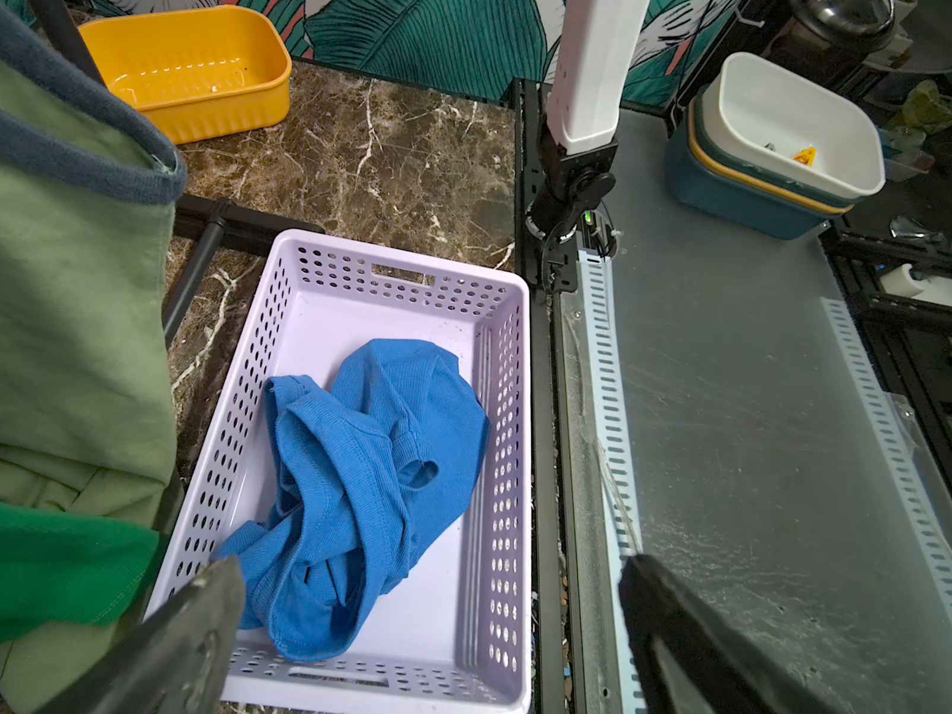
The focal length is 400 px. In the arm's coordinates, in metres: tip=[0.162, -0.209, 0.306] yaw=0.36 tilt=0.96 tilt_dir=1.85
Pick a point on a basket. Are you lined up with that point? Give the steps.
Basket: pixel (439, 653)
Spot straight below the gripper: (389, 572)
Error right in the image ≈ 0.046 m
Error up in the image ≈ -0.056 m
Image right, in the arm's axes = (cos(yaw), sin(yaw)) = (cos(0.36), sin(0.36)) = (0.936, 0.352)
Image up, in the arm's axes = (-sin(yaw), cos(yaw)) = (-0.352, 0.936)
Move = error right × image right + error up × image up = 0.046 × (0.936, 0.352) + (-0.056) × (-0.352, 0.936) = (0.063, -0.036) m
New position = tip + move = (0.162, -0.209) + (0.063, -0.036) = (0.225, -0.245) m
Length of the move = √(0.063² + (-0.036)²) = 0.073 m
Lined up (within 0.02 m)? 0.073 ≥ 0.02, so no
